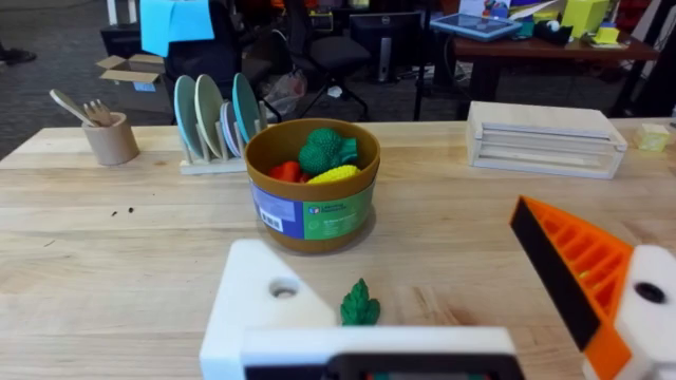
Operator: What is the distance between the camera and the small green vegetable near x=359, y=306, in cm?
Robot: Maybe 32.5 centimetres.
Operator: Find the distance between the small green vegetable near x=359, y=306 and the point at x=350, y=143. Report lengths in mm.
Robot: Estimated: 175 millimetres.
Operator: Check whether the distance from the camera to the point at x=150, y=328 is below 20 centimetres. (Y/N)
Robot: N.
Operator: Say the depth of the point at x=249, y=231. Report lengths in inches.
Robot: It's about 17.5 inches away.
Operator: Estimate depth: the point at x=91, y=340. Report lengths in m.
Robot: 0.334 metres from the camera.
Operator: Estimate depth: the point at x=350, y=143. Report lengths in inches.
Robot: Approximately 16.3 inches.
